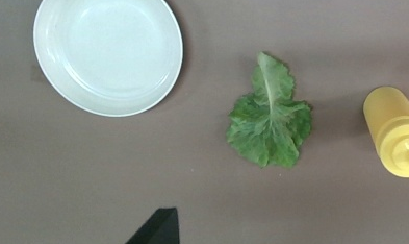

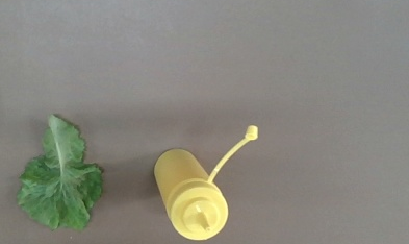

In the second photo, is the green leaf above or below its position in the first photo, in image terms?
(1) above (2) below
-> 2
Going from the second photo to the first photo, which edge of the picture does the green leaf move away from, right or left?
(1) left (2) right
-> 1
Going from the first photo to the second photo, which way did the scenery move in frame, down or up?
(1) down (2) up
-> 1
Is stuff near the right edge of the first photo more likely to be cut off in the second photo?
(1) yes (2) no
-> 2
